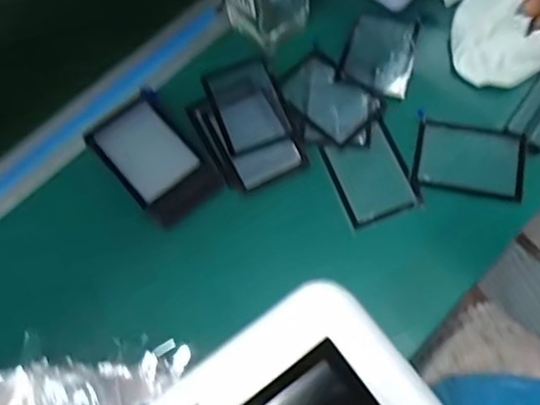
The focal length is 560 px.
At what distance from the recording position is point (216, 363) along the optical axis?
213 mm

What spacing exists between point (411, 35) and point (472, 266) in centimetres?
20.6

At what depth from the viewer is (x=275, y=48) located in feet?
1.527

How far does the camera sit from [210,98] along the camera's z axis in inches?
18.05

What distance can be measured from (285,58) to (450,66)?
0.452ft

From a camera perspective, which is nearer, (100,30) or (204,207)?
(204,207)

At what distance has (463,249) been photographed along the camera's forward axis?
40.0 cm

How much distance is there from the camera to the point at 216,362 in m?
0.213

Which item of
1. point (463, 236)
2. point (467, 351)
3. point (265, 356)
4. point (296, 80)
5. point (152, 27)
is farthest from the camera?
point (152, 27)

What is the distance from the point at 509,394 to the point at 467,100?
0.242m

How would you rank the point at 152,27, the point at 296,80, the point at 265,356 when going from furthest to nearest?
the point at 152,27, the point at 296,80, the point at 265,356

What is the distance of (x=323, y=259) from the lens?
0.405 m

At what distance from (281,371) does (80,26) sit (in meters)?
0.427

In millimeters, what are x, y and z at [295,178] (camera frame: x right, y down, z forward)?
(20, -19, 433)

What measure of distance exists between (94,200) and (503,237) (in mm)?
308

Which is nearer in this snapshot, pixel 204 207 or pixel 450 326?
pixel 204 207

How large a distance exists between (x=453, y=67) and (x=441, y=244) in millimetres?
154

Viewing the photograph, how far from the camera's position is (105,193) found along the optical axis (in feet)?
1.427

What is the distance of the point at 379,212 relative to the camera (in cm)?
41.4

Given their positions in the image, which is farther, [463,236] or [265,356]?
[463,236]

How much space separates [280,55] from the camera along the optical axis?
1.537ft

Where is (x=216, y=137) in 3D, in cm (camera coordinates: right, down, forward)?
(-4.2, -5.1, 44.5)

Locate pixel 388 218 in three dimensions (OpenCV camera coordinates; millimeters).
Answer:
(88, 12, 413)
